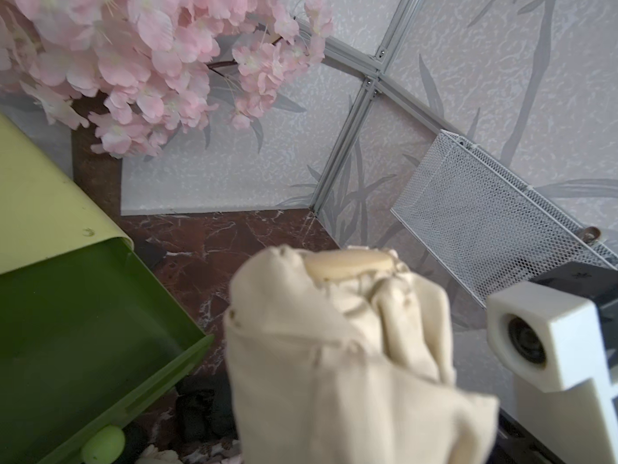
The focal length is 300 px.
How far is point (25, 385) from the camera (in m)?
0.224
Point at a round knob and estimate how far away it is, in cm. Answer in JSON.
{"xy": [103, 447], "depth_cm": 20.0}
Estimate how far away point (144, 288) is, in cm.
29.2
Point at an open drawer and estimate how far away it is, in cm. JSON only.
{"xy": [28, 342], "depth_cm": 23.8}
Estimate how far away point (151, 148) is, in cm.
35.0
